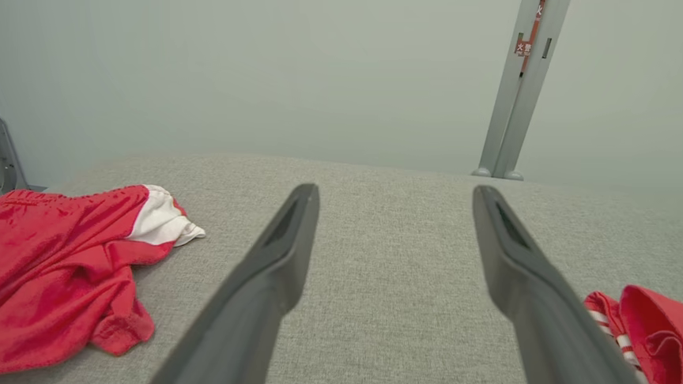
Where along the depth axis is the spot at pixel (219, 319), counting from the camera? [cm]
7.1 centimetres.
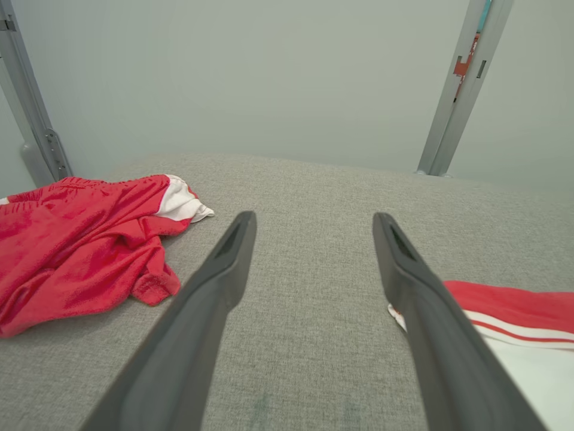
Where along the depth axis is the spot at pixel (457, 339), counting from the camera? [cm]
6.1 centimetres.
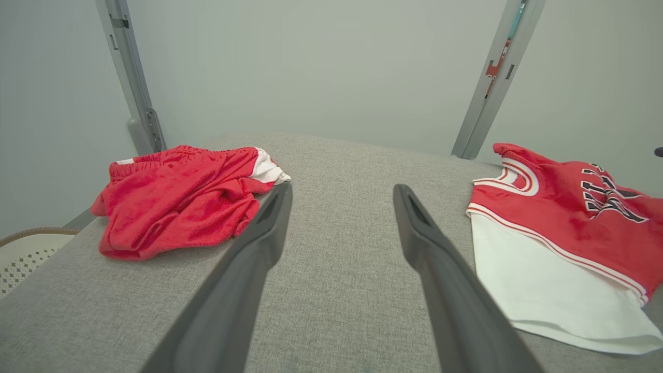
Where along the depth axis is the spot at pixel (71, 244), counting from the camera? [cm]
23.0 centimetres.
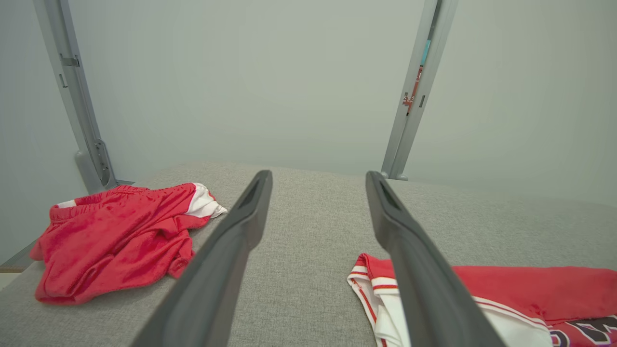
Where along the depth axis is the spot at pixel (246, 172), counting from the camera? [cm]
43.8 centimetres.
